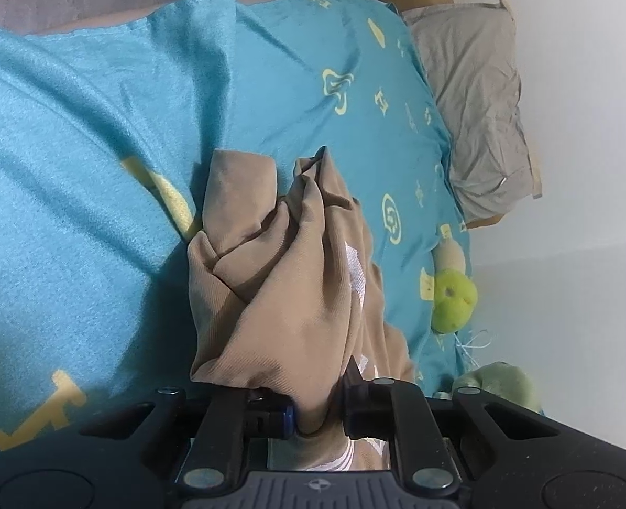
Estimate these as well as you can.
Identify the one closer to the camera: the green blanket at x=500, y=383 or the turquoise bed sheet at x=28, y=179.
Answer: The turquoise bed sheet
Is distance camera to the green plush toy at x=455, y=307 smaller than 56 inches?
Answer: Yes
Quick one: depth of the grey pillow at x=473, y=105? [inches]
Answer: 39.9 inches
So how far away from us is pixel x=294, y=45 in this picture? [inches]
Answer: 14.8 inches
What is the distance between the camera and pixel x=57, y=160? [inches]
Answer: 5.6 inches
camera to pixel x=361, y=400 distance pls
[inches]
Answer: 4.0 inches
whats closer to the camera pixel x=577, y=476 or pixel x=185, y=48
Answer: Pixel x=577, y=476
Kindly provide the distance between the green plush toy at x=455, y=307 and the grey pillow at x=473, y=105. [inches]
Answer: 25.8 inches
